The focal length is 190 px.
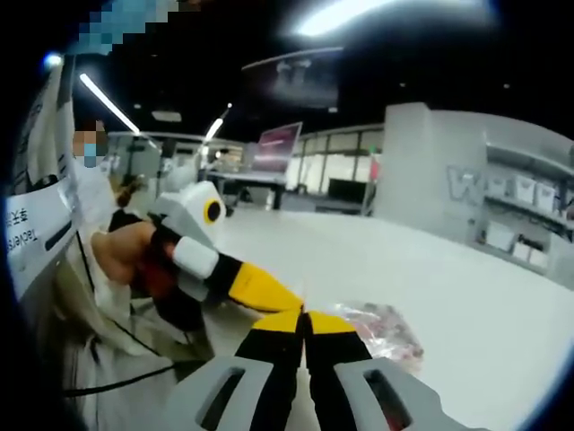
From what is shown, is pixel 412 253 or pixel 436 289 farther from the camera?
pixel 412 253

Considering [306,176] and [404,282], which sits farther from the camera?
[306,176]

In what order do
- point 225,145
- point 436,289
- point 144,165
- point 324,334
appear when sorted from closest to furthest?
point 324,334 < point 436,289 < point 144,165 < point 225,145

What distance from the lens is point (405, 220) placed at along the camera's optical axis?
2.522 metres

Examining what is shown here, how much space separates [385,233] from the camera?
0.705m

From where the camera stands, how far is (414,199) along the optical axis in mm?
2418

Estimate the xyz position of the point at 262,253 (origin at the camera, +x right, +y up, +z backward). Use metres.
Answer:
(-0.061, -0.050, -0.310)

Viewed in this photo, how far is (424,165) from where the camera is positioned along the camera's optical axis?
226.4 centimetres

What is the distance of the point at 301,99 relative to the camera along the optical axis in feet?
2.200

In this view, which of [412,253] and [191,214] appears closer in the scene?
[191,214]

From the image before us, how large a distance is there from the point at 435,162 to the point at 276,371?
3028 mm

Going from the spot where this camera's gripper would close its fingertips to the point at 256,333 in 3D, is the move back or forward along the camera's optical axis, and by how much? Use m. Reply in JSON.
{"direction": "back", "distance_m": 0.049}

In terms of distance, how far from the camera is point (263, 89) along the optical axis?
29.07 inches

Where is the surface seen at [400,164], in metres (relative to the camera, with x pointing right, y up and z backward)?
(1.562, 0.908, -2.535)

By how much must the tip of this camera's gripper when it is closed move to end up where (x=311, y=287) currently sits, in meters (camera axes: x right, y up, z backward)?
(0.004, -0.024, -0.098)

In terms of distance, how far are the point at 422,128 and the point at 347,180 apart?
1.895 meters

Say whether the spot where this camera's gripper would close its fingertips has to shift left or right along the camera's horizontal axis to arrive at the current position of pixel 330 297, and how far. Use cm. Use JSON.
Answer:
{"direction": "right", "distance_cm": 2.5}

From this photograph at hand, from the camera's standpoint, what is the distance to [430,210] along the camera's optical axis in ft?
7.387

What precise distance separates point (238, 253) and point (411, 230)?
1030mm

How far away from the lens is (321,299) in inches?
7.98

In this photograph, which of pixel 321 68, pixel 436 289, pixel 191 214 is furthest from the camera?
pixel 321 68

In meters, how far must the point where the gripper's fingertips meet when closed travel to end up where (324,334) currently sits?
0.047

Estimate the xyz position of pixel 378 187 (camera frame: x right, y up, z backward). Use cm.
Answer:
(126.5, 58.4, -282.6)

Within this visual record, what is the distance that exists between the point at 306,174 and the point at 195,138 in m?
3.828

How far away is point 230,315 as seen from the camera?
146 millimetres

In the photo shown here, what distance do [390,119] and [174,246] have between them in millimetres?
3394

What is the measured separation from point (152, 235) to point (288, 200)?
2631mm
